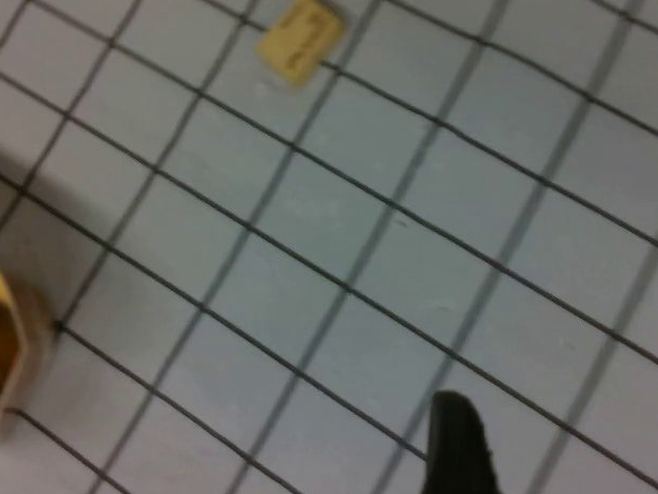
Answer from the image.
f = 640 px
**Depth reading at the spot at (526, 173)? A rough figure will do. Reply in plain English.**
Roughly 30 cm.

**Estimate how far from the lens the spot at (347, 430) is. A rough figure will do. Reply in plain English.**
It's about 30 cm away.

**Estimate the distance from the camera to the spot at (535, 402). A rough figure will do. Reply in plain English.**
The camera is 29 cm from the spot at (535, 402).

